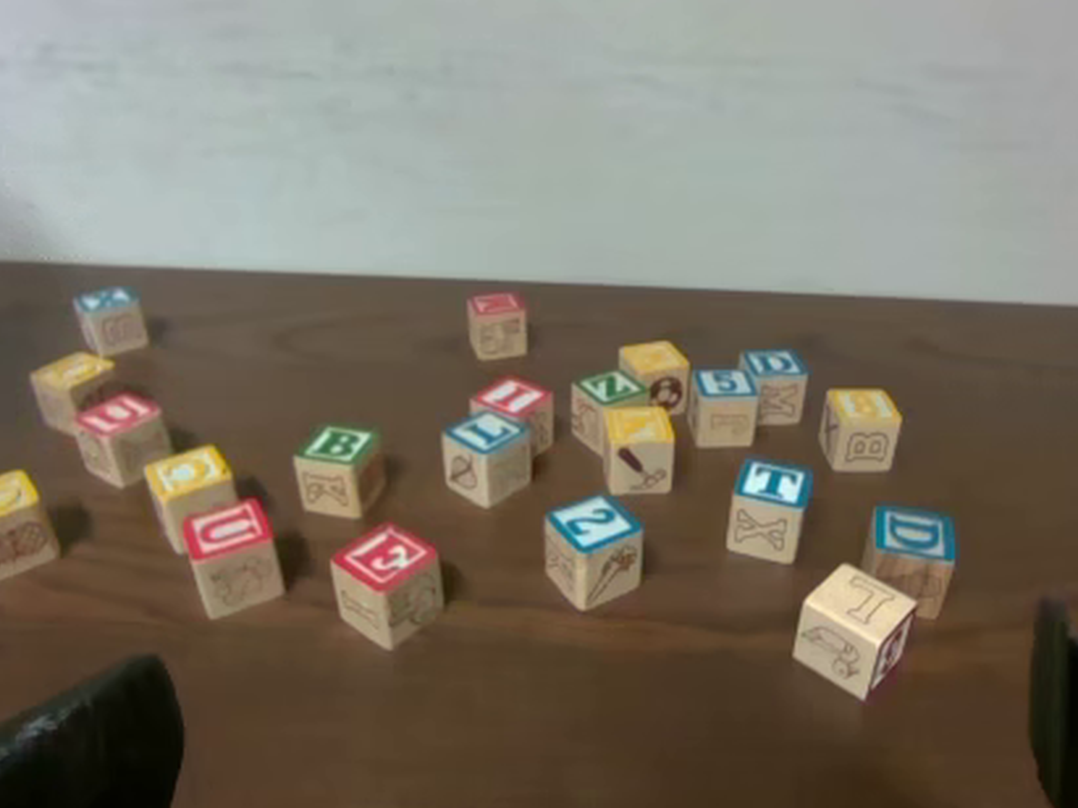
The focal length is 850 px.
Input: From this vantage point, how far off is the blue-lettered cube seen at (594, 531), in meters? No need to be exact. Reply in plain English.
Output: The z-distance from the camera to the blue-lettered cube seen at (594, 531) is 0.33 m.
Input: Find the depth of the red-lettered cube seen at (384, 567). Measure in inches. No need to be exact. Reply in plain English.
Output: The red-lettered cube seen at (384, 567) lies at roughly 12 in from the camera.
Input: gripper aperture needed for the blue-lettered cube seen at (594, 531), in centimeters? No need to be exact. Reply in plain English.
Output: The real-world width of the blue-lettered cube seen at (594, 531) is close to 4 cm.
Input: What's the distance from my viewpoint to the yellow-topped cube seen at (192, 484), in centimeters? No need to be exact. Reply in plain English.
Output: Measured from the camera, the yellow-topped cube seen at (192, 484) is 35 cm away.
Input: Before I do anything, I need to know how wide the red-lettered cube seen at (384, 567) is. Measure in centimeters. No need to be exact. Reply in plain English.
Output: The real-world width of the red-lettered cube seen at (384, 567) is close to 4 cm.
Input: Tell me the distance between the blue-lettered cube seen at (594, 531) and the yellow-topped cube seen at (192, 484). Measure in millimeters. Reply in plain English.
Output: Measured in 3D, the distance from the blue-lettered cube seen at (594, 531) to the yellow-topped cube seen at (192, 484) is 170 mm.
